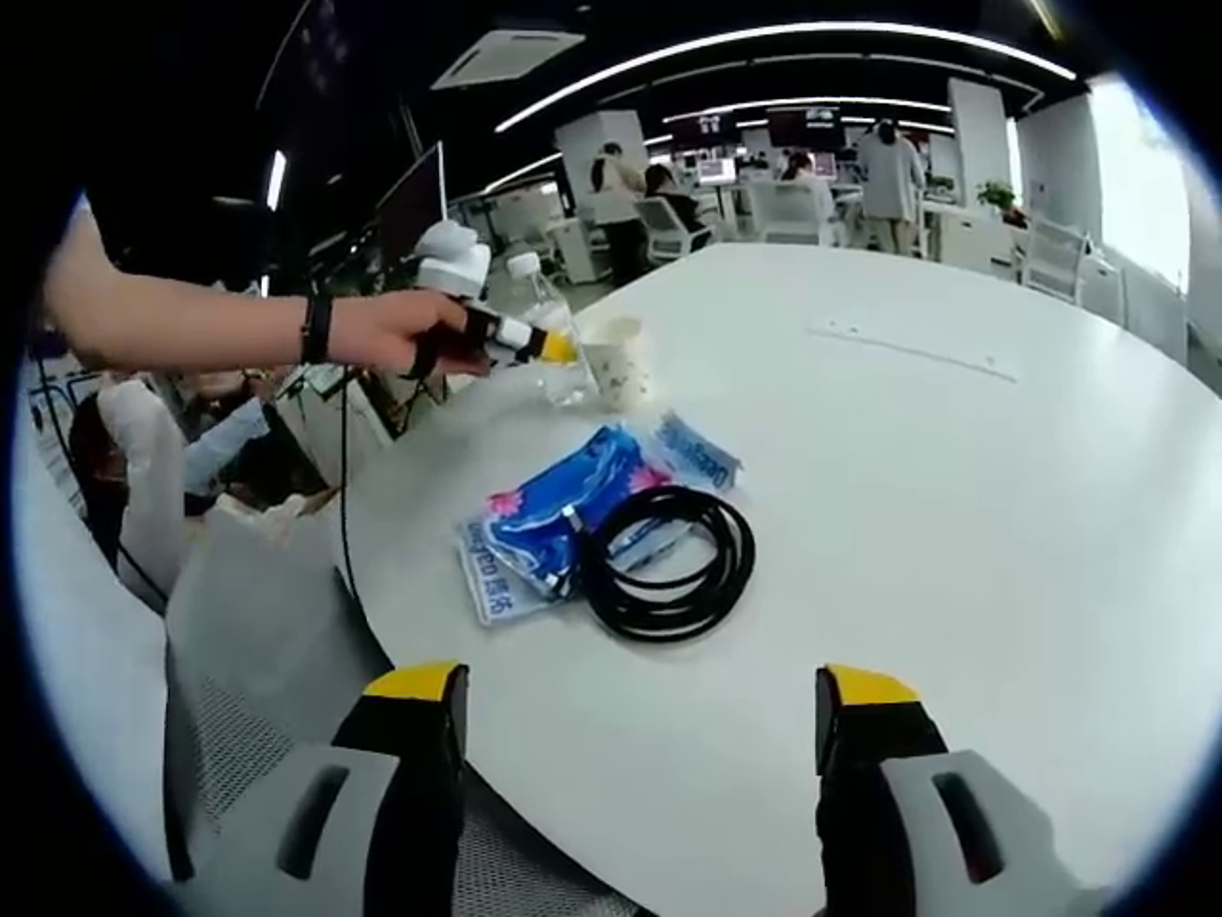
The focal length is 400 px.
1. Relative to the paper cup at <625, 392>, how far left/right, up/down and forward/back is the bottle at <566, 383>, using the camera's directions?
64 mm left, 17 mm up, 27 mm forward
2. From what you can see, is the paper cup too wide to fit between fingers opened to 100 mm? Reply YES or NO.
NO
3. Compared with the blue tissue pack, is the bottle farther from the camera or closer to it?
farther
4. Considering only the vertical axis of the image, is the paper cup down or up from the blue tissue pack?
up
